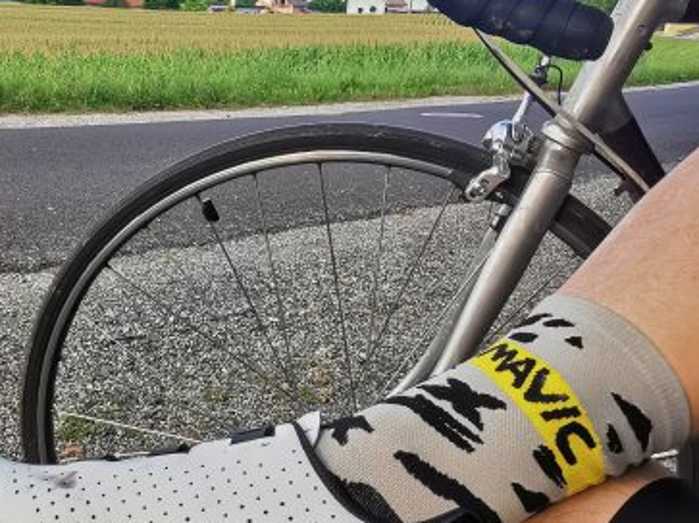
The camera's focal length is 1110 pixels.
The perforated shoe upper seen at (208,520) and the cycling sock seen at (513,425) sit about 13.4cm from each other.
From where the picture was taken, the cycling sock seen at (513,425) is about 45.7cm away.
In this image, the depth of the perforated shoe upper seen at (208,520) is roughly 47.5cm.
